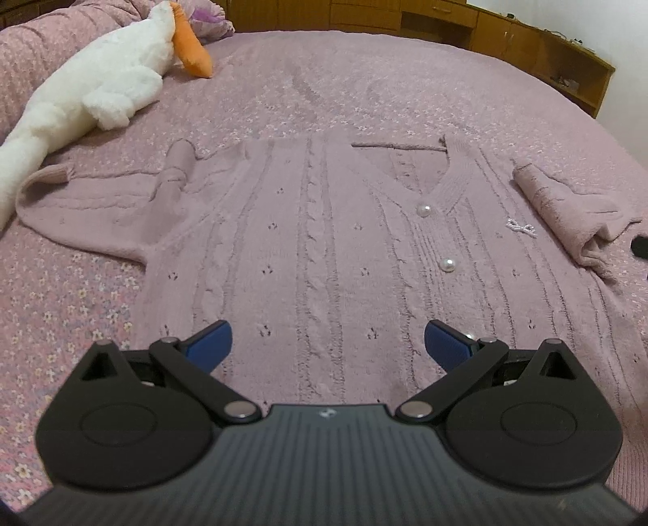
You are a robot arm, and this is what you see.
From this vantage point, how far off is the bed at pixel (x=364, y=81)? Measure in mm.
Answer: about 557mm
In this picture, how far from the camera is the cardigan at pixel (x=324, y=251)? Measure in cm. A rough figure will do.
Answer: about 23cm
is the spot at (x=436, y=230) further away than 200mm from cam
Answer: yes
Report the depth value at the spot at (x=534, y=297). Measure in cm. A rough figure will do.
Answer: about 21cm
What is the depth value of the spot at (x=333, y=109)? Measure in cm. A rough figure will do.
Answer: about 44cm
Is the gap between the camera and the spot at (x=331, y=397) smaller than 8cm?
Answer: no
